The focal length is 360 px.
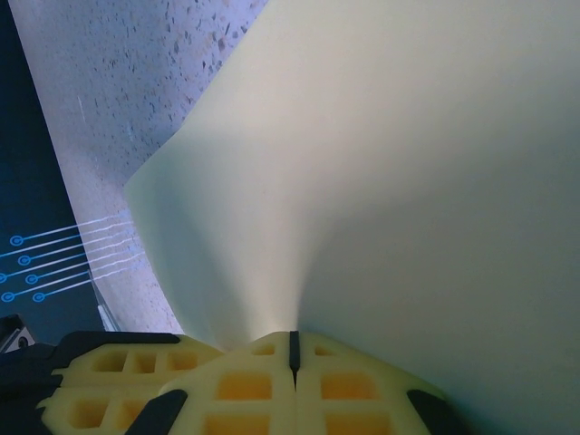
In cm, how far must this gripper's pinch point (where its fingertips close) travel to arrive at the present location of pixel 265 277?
2.2

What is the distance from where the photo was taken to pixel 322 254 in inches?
3.11

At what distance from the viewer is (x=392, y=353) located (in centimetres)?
7.0

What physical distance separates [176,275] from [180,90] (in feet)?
0.302

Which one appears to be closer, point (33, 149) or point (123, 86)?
point (123, 86)

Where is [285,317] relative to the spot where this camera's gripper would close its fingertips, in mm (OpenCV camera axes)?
(-3, -7, 8)

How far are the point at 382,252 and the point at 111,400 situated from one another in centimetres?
9.2

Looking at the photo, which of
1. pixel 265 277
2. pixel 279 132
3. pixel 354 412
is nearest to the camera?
pixel 354 412

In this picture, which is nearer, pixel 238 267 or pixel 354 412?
pixel 354 412

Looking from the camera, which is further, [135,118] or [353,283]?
[135,118]

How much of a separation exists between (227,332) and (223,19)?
110 millimetres

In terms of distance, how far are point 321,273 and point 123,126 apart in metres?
0.152

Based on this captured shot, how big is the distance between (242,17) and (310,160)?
0.120ft

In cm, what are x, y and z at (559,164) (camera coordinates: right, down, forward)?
(3.1, -0.6, 4.0)

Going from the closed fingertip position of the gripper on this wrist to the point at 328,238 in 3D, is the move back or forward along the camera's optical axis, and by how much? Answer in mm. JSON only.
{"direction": "back", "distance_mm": 17}

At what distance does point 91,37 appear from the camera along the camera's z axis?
0.606ft

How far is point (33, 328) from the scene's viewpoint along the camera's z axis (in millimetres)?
626

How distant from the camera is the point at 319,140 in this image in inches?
2.76

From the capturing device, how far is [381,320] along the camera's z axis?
70 millimetres

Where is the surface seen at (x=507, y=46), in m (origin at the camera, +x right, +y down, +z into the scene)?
(0.025, -0.020, 0.041)

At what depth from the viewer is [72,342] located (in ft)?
0.403

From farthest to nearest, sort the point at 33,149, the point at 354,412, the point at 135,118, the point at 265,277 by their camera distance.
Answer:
the point at 33,149 > the point at 135,118 > the point at 265,277 > the point at 354,412

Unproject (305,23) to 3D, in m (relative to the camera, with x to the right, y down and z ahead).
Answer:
(0.003, -0.036, 0.064)

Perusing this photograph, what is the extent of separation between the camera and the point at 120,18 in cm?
14.2

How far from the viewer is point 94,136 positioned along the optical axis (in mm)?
253

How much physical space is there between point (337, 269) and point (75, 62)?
251mm

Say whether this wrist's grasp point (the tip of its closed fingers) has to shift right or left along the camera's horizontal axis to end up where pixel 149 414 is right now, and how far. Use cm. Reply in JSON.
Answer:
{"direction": "left", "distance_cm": 2.4}
